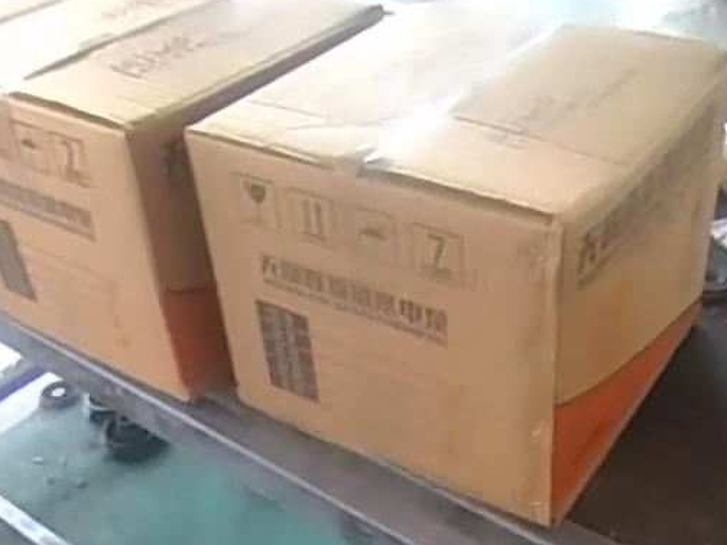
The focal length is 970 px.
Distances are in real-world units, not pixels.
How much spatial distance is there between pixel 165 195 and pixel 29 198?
0.186 metres

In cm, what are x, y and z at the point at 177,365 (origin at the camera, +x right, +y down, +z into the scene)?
(-19.1, 9.6, 101.1)

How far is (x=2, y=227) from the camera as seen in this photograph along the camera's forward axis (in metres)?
1.068

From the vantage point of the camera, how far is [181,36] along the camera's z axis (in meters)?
1.011

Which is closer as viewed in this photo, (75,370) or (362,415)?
(362,415)

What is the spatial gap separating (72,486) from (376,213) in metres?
1.547

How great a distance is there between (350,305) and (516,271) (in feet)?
0.576

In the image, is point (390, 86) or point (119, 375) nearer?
point (390, 86)

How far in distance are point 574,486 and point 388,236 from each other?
0.274m

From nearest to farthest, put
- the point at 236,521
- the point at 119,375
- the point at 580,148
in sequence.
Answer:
the point at 580,148
the point at 119,375
the point at 236,521

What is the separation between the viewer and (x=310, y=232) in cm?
81.3

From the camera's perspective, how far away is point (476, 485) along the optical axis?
0.857 meters

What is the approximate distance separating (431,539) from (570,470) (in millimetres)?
140

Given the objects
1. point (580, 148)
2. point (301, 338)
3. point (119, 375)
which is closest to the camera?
point (580, 148)

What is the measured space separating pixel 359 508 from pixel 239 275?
9.51 inches

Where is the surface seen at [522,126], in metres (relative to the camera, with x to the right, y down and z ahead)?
(0.132, -0.121, 0.807)

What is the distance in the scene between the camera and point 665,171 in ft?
2.581

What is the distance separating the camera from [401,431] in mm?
883

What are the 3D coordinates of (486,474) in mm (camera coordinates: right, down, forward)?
(108, 178, 843)

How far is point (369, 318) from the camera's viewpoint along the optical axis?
82.5 centimetres

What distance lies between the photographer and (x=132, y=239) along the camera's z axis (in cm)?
93.8

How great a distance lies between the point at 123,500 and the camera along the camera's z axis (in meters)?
2.059
